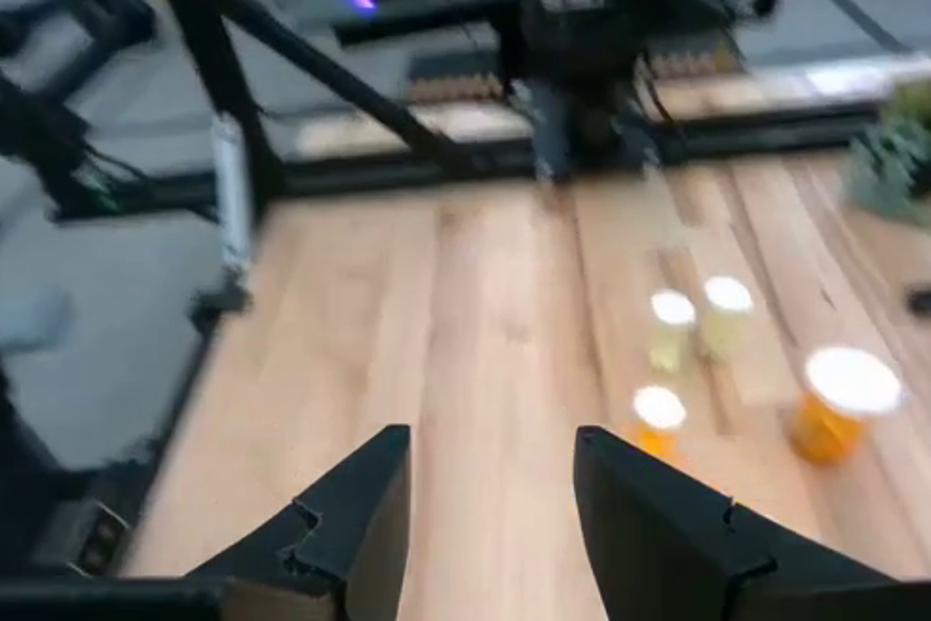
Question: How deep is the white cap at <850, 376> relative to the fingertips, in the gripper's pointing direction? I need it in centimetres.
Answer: 23.2 cm.

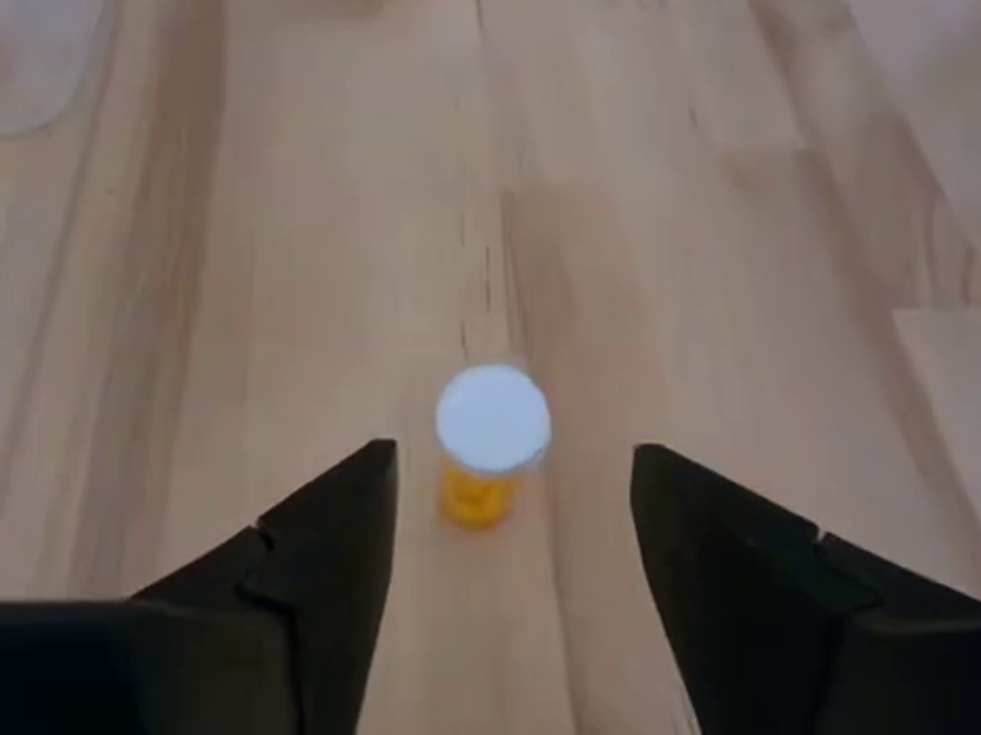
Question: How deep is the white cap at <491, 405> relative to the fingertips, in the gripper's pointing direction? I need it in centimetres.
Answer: 5.1 cm.

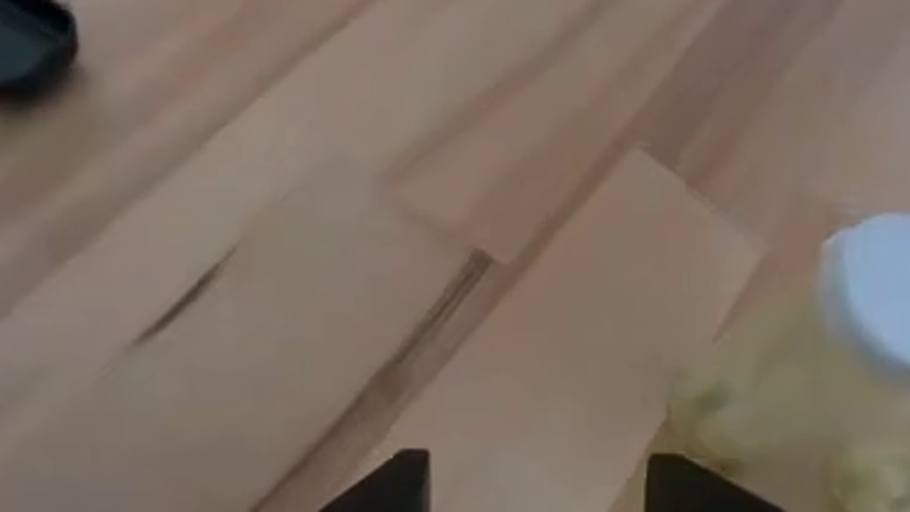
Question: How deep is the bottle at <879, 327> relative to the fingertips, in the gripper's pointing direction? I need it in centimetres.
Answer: 1.2 cm.

